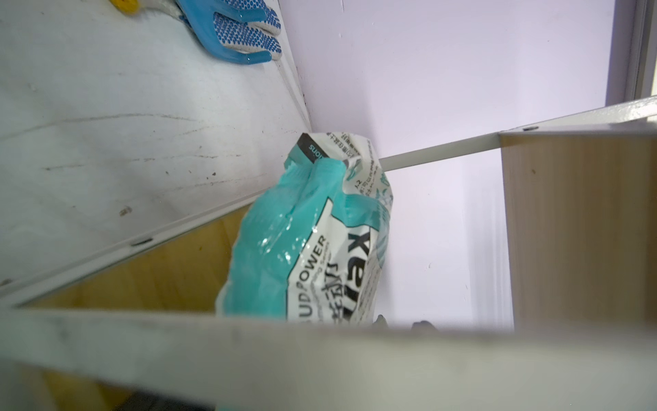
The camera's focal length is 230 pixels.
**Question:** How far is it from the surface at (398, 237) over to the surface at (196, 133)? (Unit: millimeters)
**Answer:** Just about 325 millimeters.

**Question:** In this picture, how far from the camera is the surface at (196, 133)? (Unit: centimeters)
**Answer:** Roughly 16 centimeters from the viewpoint.

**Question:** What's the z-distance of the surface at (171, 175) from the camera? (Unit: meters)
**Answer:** About 0.14 meters from the camera.

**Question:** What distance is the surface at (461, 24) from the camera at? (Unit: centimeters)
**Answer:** Its depth is about 27 centimeters.

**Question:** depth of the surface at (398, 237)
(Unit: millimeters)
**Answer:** I'd estimate 385 millimeters.

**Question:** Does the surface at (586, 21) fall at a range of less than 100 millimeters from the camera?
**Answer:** no

